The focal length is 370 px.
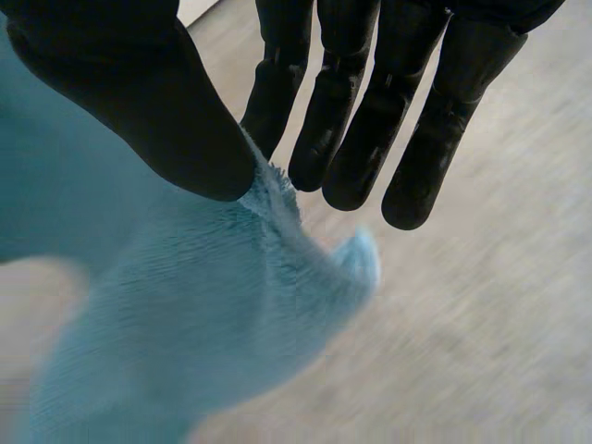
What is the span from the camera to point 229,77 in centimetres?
83.4

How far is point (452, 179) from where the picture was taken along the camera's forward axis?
2.143ft

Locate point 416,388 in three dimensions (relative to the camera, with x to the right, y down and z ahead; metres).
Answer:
(0.178, 0.244, 0.519)

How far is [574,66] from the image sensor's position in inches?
27.97

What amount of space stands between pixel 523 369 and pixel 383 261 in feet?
0.810

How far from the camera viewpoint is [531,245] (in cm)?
58.5

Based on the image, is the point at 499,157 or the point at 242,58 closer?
the point at 499,157

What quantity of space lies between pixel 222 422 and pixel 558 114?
0.785m

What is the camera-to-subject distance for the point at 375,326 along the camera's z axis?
564mm

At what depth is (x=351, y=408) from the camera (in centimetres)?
51.7

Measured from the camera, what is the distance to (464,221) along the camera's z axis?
0.618 meters

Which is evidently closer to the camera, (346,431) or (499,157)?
(346,431)

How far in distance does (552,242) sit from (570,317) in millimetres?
118

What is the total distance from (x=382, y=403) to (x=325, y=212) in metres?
0.319

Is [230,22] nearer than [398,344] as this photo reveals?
No

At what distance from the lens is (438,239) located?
0.613 meters

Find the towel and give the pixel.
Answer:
[186, 315]

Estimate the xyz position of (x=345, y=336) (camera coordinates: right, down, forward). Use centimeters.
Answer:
(8.2, 18.1, 56.3)
